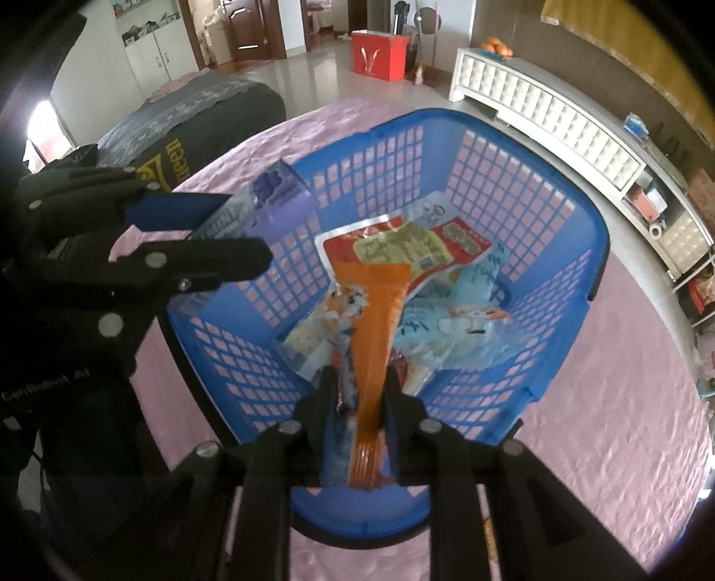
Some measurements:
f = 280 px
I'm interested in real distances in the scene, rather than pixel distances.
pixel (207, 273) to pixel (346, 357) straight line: 62 mm
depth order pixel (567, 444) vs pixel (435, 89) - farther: pixel (435, 89)
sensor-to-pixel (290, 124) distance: 386 mm
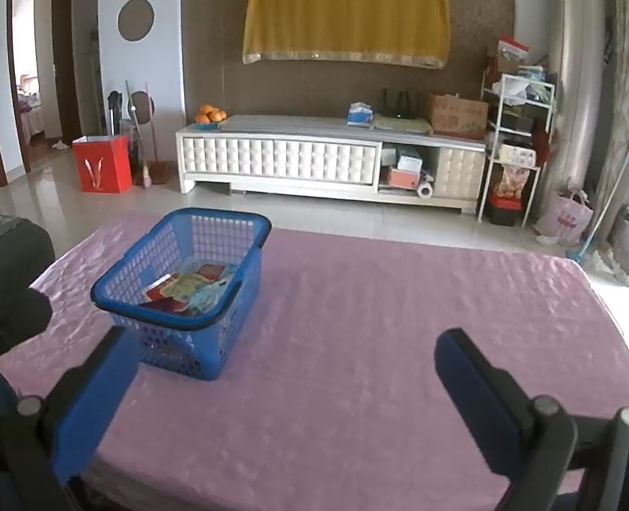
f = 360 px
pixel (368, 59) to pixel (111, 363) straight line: 2050 mm
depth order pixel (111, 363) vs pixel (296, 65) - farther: pixel (296, 65)
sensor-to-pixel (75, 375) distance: 75 mm
